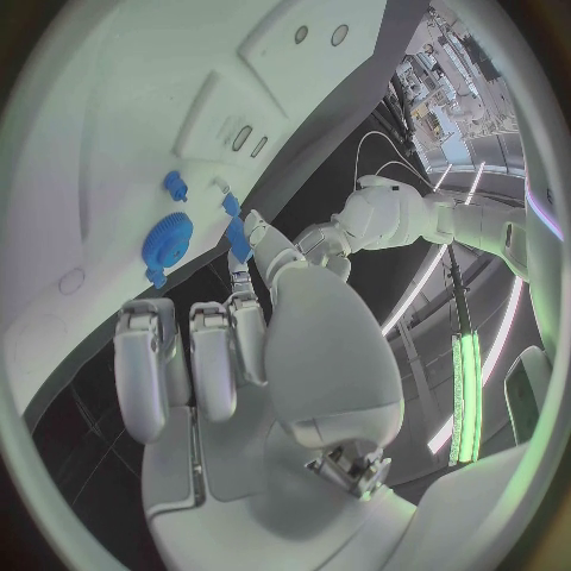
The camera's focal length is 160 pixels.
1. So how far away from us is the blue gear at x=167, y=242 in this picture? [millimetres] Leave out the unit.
131
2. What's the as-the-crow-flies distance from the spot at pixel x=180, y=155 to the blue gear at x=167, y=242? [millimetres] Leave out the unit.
73
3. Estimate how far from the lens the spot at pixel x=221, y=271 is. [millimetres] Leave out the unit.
949
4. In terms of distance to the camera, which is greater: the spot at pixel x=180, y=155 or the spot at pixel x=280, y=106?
spot at pixel x=280, y=106
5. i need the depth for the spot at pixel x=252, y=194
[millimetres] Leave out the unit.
282
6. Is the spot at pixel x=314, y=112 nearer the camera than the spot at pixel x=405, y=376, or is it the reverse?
spot at pixel x=314, y=112
